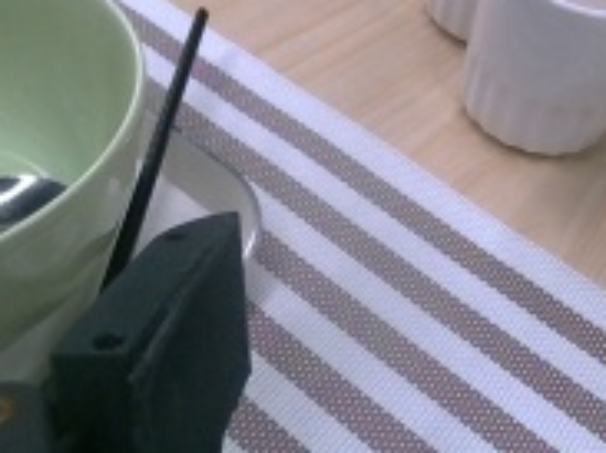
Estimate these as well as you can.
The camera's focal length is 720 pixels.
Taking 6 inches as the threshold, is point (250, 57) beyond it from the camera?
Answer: yes
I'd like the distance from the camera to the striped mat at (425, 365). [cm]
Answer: The camera is 21.0 centimeters from the striped mat at (425, 365).
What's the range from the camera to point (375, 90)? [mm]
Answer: It's roughly 287 millimeters from the lens.
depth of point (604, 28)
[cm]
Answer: Depth: 21.6 centimeters.
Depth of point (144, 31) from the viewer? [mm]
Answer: I'd say 302 millimeters.
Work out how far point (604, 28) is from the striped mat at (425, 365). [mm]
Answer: That's roughly 120 millimeters.
